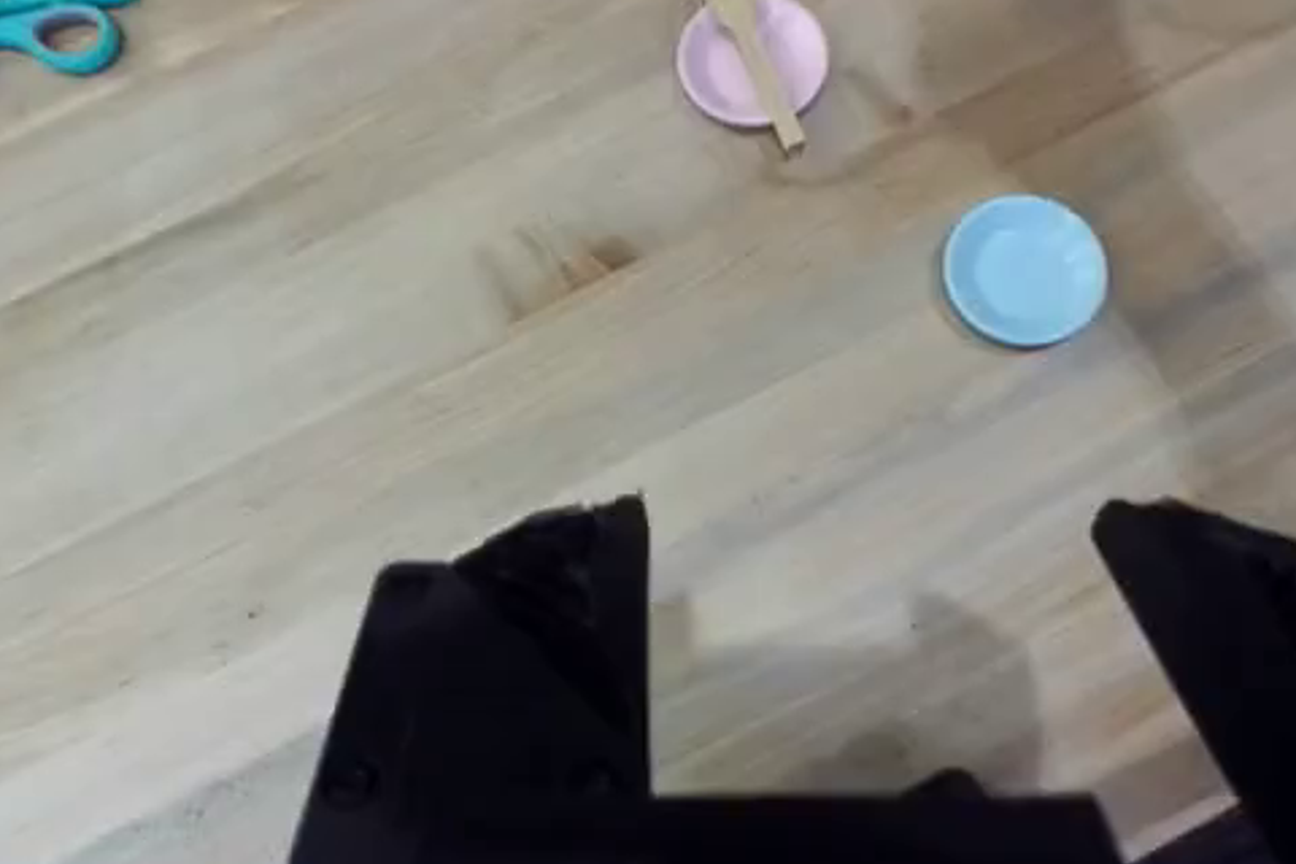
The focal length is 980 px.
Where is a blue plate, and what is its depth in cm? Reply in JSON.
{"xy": [1021, 260], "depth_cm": 49.4}
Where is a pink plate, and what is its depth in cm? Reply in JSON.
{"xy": [708, 63], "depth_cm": 52.7}
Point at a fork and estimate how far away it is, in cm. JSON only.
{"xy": [741, 9], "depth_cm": 52.7}
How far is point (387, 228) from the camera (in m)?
0.519
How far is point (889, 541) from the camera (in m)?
0.470
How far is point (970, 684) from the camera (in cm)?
45.4
